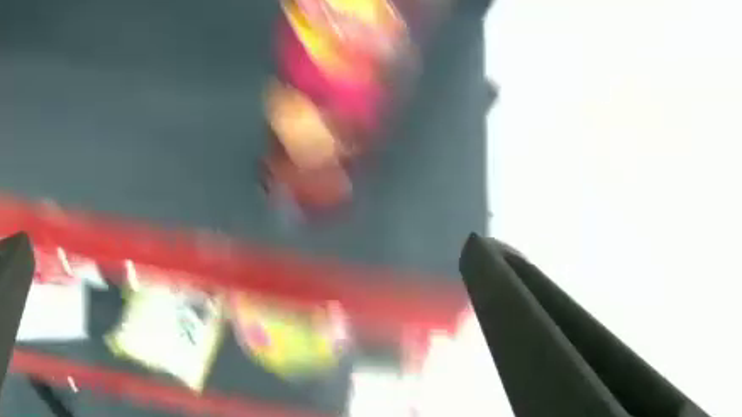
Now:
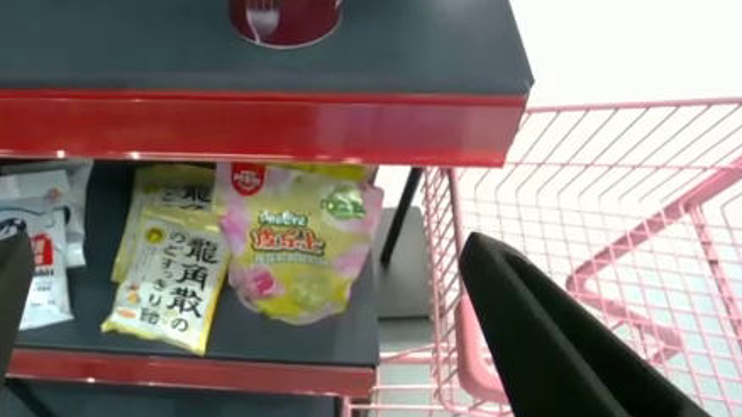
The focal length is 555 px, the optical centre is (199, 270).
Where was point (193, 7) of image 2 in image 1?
[230, 159]
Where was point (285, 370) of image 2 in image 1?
[265, 410]
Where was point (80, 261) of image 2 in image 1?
[103, 286]
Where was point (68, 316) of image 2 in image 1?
[80, 329]
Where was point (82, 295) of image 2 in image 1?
[94, 311]
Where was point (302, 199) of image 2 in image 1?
hidden
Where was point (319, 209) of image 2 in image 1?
hidden
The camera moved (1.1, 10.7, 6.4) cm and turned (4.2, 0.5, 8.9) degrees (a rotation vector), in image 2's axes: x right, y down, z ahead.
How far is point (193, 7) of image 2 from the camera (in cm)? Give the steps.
Same point in image 1: (230, 159)
Lens distortion: small
With the camera's turn undone = (230, 159) rotated by (-4.2, -0.5, -8.9) degrees = (211, 198)
Disparity in y = 198 - 7 = 191 px
Pixels from centre = 198 - 270 = -72 px
Depth = (focal length × move down - pixels from centre × move ahead) / disparity = (555 × 10.7 - (-72) × 6.4) / 191 = (5938.5 - (-460.8)) / 191 = 6399.3 / 191 = 33.5 cm
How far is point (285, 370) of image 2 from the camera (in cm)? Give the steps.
Same point in image 1: (265, 410)
Lens distortion: small
With the camera's turn undone = (265, 410) rotated by (-4.2, -0.5, -8.9) degrees = (286, 442)
Disparity in y = 442 - 370 = 72 px
Pixels from centre = 442 - 270 = 172 px
Depth = (focal length × move down - pixels from centre × move ahead) / disparity = (555 × 10.7 - 172 × 6.4) / 72 = (5938.5 - 1100.8) / 72 = 4837.7 / 72 = 67.2 cm
